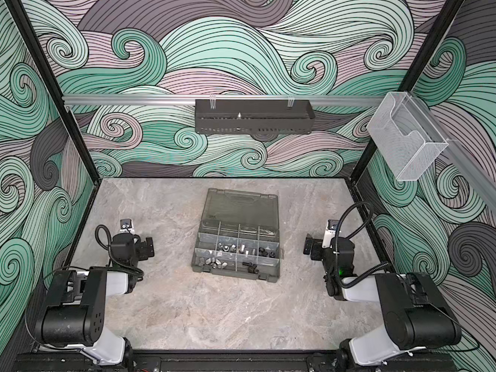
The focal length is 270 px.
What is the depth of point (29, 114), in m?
0.83
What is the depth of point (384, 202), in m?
1.07
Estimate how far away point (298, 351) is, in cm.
79.3
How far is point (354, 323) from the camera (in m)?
0.84
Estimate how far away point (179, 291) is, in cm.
90.1
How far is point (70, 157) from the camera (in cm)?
106.9
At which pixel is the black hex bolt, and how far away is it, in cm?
(252, 269), 93.4 cm
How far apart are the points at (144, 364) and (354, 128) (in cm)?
111.1
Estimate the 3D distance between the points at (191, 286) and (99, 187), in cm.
63.2
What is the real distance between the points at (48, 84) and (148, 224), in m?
0.59
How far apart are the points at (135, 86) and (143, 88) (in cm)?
3.0
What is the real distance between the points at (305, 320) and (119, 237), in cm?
61.7
